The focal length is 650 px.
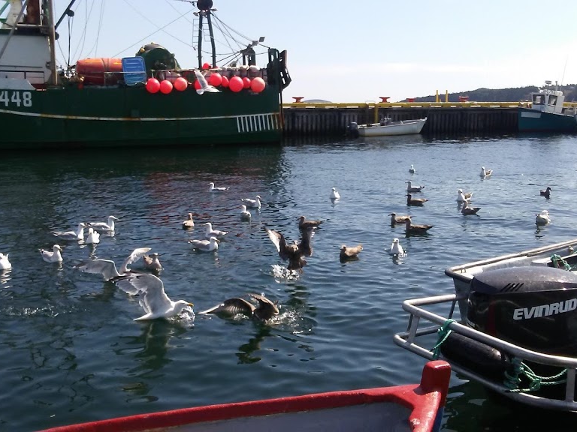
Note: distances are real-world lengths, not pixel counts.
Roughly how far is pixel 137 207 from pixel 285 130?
35.2 meters

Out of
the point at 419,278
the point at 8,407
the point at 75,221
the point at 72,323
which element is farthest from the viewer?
the point at 75,221

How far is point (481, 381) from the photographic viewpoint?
6.86m

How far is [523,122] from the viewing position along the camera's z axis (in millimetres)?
64239

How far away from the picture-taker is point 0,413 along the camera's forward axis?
7896 millimetres

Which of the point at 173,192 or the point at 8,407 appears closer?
the point at 8,407

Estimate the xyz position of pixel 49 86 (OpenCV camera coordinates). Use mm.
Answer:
(-14271, -7754, 38413)

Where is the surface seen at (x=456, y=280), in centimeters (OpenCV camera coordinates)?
(215, 82, 834)

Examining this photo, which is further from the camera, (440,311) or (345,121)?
(345,121)

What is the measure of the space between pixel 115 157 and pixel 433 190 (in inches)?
729

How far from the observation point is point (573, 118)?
208 feet

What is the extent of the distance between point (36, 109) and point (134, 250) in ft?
87.1

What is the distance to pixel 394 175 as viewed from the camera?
1231 inches

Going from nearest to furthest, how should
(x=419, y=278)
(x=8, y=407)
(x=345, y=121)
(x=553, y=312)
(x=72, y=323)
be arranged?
(x=553, y=312) → (x=8, y=407) → (x=72, y=323) → (x=419, y=278) → (x=345, y=121)

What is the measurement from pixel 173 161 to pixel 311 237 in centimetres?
2079

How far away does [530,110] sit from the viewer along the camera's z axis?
63.6m

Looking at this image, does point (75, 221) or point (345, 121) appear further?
point (345, 121)

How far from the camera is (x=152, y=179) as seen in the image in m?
28.8

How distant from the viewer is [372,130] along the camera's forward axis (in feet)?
182

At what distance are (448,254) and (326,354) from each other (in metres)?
6.90

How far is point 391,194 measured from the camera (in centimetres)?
2536

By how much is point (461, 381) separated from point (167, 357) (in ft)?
13.8

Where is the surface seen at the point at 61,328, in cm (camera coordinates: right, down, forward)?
(-375, 187, 1064)
